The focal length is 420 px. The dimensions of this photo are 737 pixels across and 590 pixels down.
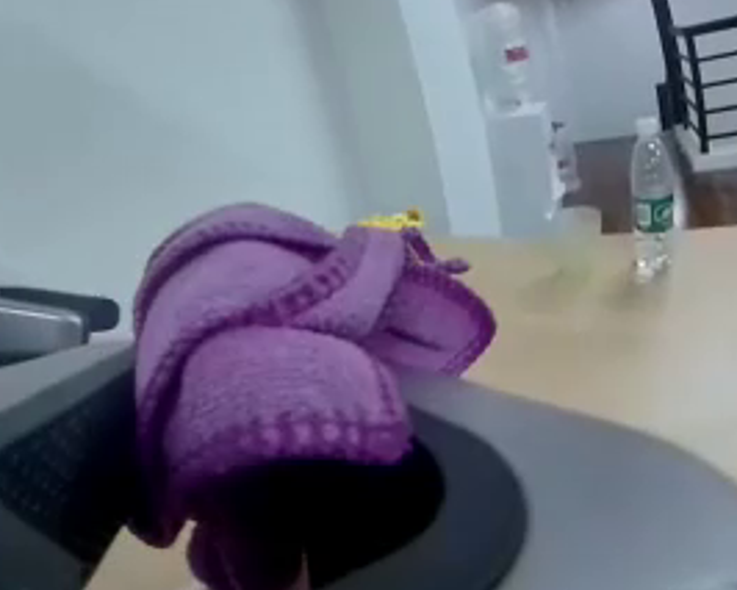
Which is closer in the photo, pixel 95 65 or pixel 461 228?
pixel 95 65

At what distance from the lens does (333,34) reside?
1148 mm

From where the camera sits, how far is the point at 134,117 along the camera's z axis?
673mm

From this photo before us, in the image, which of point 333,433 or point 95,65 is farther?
point 95,65

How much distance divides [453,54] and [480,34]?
0.475 m

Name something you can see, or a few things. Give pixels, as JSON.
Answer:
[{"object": "bunched purple knitted cloth", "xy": [278, 350]}]

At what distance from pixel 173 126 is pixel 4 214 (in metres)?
0.395

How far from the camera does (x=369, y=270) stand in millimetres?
102

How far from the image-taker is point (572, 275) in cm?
72.9

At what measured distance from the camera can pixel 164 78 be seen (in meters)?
0.711

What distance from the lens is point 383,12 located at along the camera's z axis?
1.061 m

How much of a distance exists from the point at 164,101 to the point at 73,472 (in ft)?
2.807

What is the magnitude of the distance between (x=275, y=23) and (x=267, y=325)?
3.815 feet

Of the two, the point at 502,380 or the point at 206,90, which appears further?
the point at 206,90

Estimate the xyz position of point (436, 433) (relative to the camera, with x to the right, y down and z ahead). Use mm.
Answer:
(13, 25, 83)

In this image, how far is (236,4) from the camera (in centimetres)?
83.9

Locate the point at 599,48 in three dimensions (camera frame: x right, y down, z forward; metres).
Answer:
(2.934, -2.600, 4.401)

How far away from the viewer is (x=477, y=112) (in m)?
1.574
